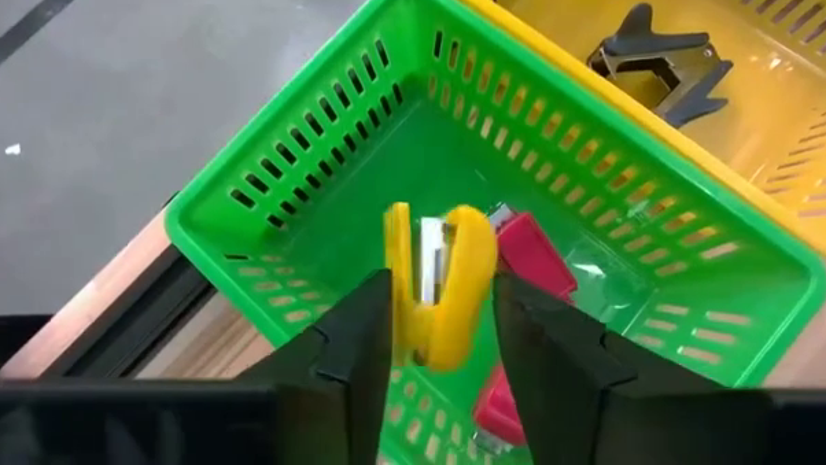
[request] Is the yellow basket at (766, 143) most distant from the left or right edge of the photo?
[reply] left
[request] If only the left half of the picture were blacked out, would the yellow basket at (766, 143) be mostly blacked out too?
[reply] no
